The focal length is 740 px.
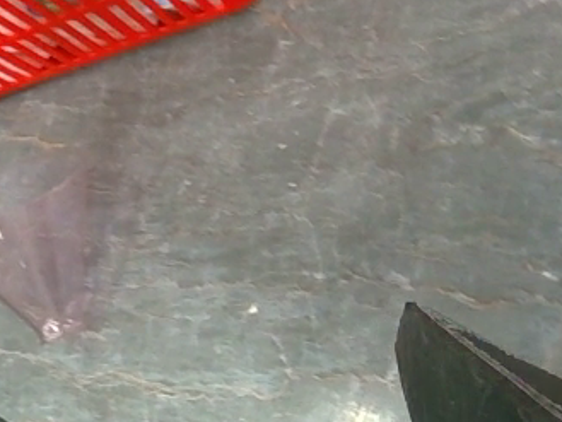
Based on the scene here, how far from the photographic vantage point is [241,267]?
1.365ft

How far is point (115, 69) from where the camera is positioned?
0.51 m

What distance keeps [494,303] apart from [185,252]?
176 mm

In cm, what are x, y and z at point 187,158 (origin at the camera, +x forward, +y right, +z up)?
(45.6, -5.9, 3.3)

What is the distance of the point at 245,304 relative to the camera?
1.333 feet

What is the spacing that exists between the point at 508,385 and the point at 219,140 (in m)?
0.36

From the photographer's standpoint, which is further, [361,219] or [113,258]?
[113,258]

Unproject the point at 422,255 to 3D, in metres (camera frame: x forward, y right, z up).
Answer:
(0.376, 0.069, -0.022)

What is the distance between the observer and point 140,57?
1.647ft

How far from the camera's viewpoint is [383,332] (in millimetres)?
371

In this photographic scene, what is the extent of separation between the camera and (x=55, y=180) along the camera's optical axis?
0.50 meters

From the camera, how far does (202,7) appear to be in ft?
1.51

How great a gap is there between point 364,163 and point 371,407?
13.0 centimetres

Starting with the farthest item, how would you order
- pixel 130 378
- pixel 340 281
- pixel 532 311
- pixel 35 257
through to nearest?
pixel 35 257, pixel 130 378, pixel 340 281, pixel 532 311

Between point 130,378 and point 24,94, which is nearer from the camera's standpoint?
point 130,378

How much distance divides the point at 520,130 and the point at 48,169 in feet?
1.00

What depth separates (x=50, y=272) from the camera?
18.58 inches

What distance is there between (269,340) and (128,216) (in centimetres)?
13.0

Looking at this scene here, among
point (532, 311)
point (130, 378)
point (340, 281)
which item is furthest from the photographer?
point (130, 378)

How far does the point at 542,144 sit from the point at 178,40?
0.24 meters

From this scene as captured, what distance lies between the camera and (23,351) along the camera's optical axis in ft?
1.51

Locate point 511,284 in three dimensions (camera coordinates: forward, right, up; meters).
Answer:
(0.354, 0.106, -0.035)

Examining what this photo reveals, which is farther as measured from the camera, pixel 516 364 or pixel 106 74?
pixel 106 74
